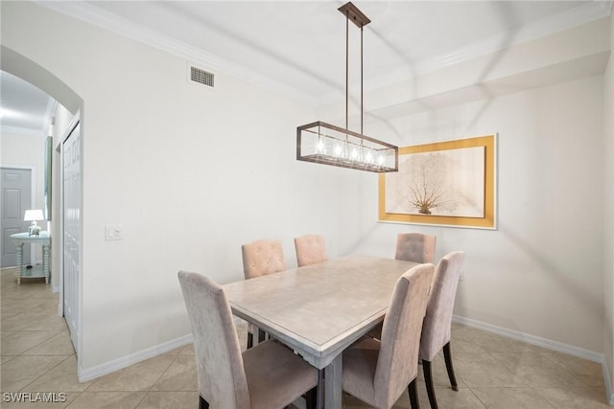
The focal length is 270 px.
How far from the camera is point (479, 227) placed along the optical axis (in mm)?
2957

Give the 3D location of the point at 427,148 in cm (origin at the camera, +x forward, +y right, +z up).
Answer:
(335, 148, 69)

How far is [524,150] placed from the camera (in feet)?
8.82

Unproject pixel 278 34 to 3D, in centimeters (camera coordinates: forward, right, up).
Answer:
(241, -25, 152)

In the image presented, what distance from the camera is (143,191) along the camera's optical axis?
234cm

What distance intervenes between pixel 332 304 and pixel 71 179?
110 inches

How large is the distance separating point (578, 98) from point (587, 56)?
1.58ft

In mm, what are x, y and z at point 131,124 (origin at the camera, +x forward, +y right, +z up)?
(2271, -1465, 674)

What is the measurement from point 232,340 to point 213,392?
379mm

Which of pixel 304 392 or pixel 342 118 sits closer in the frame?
pixel 304 392

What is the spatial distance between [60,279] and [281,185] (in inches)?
109

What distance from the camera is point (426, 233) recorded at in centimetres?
335

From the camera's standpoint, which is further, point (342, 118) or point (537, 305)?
point (342, 118)

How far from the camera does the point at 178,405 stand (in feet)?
5.87

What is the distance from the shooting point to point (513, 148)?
9.03 feet

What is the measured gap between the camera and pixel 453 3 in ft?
6.66

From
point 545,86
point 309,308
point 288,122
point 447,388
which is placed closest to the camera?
point 309,308

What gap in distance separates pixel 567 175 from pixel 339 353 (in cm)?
267

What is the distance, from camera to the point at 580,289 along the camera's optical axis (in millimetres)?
2391

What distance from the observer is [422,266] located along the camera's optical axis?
4.56 ft

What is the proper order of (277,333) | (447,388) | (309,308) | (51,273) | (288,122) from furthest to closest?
(51,273) → (288,122) → (447,388) → (309,308) → (277,333)

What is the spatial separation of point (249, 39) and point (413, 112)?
211 centimetres

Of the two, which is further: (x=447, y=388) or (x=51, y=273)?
(x=51, y=273)
